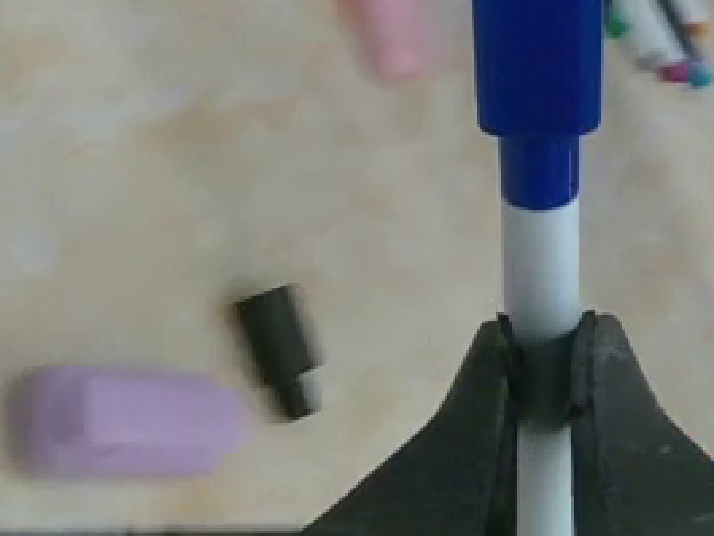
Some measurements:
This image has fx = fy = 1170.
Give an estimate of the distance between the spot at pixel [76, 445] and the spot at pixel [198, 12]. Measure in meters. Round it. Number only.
0.13

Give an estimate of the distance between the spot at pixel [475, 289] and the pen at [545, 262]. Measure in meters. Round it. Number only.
0.24

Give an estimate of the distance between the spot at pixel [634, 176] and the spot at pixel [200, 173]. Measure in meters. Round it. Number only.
0.20

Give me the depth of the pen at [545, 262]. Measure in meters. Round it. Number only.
0.13

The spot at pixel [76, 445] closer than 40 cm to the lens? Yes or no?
Yes.

